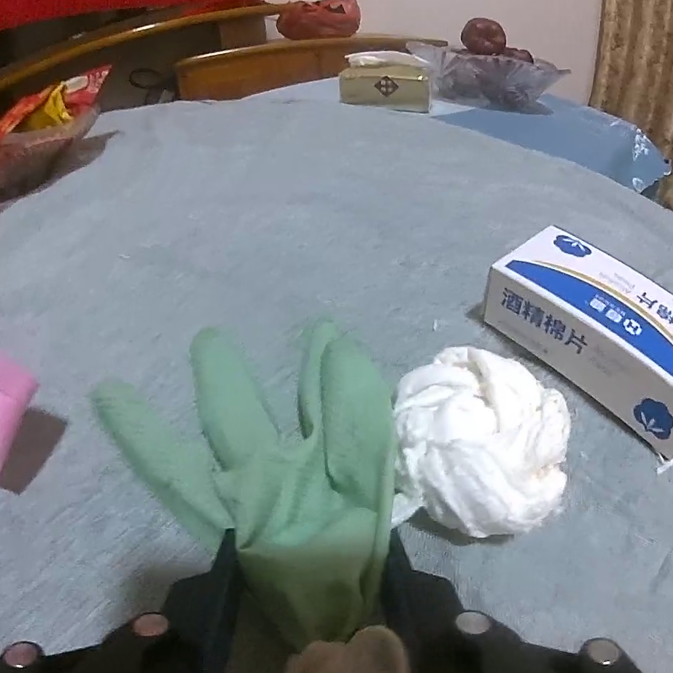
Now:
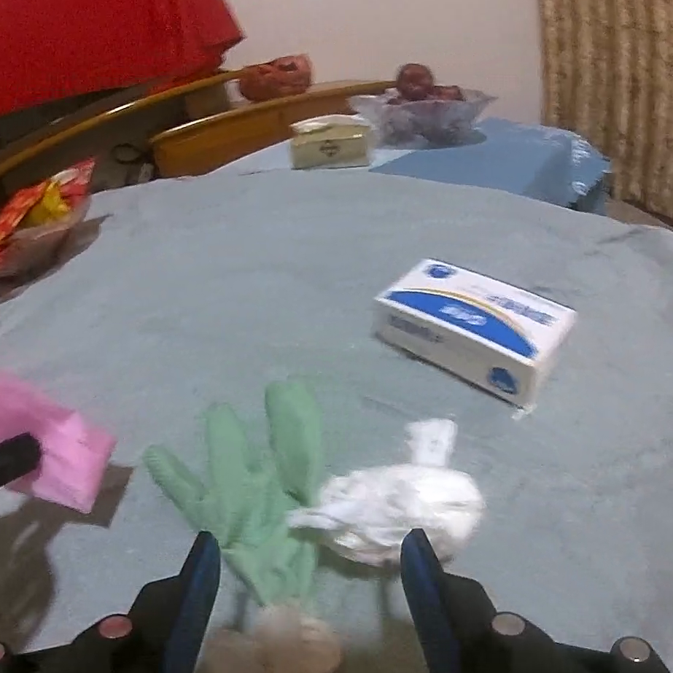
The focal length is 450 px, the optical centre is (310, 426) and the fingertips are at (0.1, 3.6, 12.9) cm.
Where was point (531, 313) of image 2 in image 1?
out of view
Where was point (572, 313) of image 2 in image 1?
out of view
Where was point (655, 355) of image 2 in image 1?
out of view
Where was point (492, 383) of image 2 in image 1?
[638, 419]
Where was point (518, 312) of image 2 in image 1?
out of view
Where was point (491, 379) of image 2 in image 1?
[638, 413]
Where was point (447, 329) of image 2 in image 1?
[594, 331]
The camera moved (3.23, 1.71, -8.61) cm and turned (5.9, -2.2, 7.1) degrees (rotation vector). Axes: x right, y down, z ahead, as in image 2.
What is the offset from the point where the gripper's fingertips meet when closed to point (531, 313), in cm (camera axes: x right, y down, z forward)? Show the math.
Same point in image 1: out of view, so can't triangulate
Depth ≈ 21.0 cm
Right of the camera ≈ 11.6 cm
Down from the camera ≈ -5.9 cm
From the fingertips = (right, down, depth) - fingertips = (11.6, -5.9, 21.0) - (0.1, 3.6, 12.9) = (11.5, -9.5, 8.1) cm
Between the fingers? no
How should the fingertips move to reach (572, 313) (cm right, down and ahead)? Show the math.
Same point in image 1: out of view, so can't triangulate
Depth ≈ 20.2 cm
Right of the camera ≈ 13.8 cm
Down from the camera ≈ -5.9 cm
From the fingertips = (right, down, depth) - fingertips = (13.8, -5.9, 20.2) - (0.1, 3.6, 12.9) = (13.7, -9.5, 7.3) cm
Between the fingers? no
